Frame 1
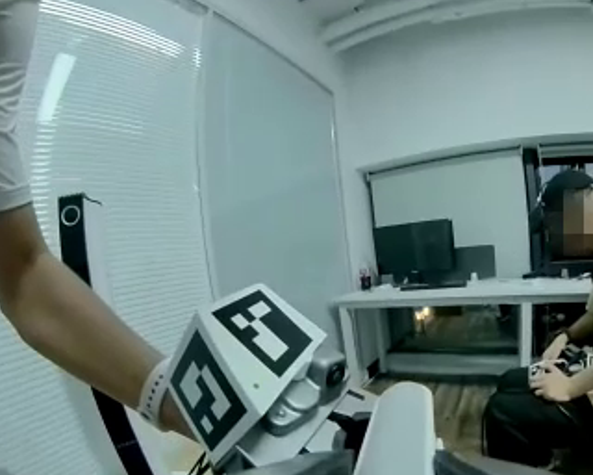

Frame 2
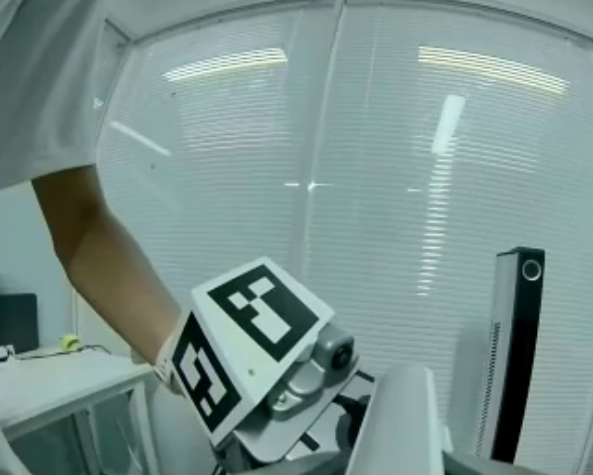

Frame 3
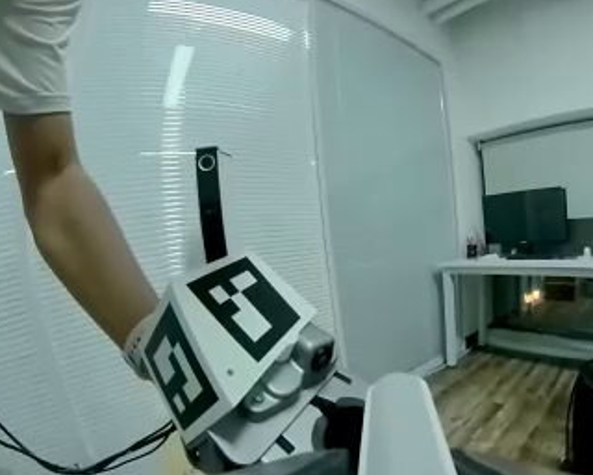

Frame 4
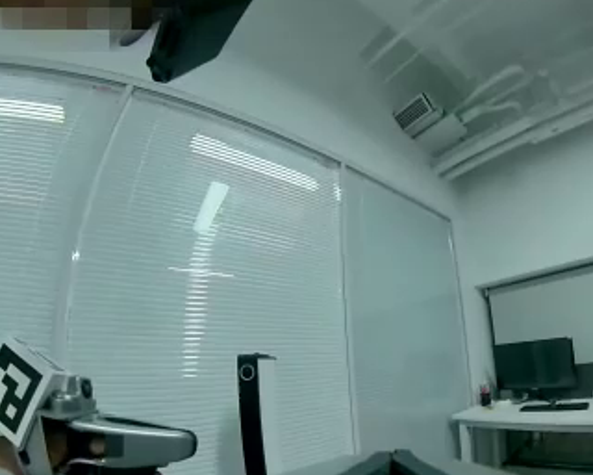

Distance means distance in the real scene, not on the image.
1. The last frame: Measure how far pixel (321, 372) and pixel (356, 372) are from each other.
Around 0.21 m.
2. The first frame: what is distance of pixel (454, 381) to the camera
About 1.65 m from the camera.
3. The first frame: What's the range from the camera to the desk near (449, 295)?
I'd say 1.35 m.
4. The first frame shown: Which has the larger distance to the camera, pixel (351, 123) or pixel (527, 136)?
I think pixel (351, 123).
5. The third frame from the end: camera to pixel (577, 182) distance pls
The depth is 0.71 m.
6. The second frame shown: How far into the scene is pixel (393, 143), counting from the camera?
Pixel (393, 143) sits about 0.95 m away.
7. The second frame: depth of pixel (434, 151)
Around 0.90 m.
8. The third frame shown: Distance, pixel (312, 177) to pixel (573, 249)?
Just about 1.67 m.
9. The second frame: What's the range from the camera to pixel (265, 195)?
About 1.05 m.
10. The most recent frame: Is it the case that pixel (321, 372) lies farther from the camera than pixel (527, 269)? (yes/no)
no
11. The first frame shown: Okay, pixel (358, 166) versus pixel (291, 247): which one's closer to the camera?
Pixel (291, 247) is closest.
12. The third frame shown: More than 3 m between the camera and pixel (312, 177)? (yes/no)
no
